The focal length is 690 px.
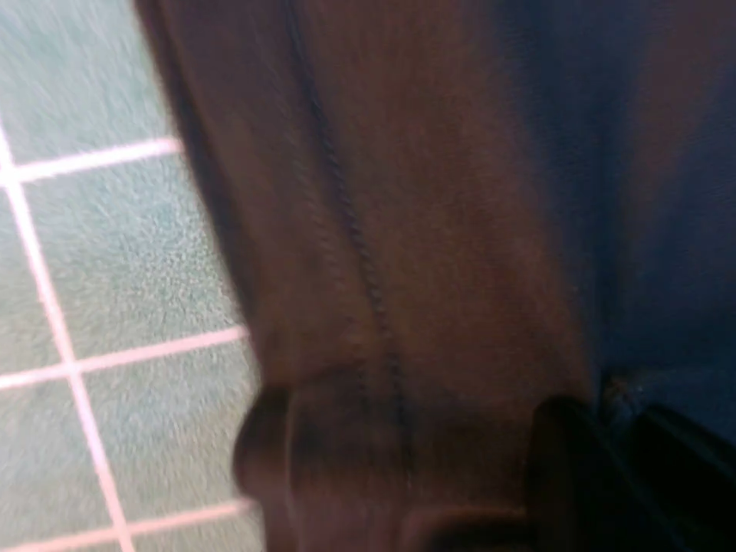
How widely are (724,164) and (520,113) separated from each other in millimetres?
39

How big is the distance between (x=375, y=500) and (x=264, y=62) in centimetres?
8.6

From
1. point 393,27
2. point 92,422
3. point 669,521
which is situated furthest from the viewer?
point 92,422

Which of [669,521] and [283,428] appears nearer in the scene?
[669,521]

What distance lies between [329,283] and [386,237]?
14 millimetres

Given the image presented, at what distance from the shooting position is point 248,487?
148 millimetres

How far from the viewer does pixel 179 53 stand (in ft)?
0.404

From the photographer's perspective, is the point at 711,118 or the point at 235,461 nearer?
the point at 711,118

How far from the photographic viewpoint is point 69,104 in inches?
4.93

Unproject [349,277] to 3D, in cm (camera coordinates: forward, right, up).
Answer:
(13.1, -0.3, 0.0)

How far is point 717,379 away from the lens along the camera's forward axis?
0.137 m

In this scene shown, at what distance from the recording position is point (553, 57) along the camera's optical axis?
0.123 metres

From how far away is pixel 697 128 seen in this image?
0.127 m

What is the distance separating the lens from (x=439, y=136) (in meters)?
0.126

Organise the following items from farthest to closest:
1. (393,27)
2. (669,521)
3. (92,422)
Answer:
(92,422), (393,27), (669,521)

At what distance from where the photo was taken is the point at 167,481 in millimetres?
149

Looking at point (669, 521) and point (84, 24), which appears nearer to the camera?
point (669, 521)

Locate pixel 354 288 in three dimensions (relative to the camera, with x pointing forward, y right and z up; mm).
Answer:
(131, -3, -2)

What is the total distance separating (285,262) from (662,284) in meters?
0.070

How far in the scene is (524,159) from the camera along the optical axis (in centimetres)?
12.7

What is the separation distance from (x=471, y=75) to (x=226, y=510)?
0.344 ft

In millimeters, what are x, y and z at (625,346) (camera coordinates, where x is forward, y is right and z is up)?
(133, 49, -13)

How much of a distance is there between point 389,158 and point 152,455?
81 mm
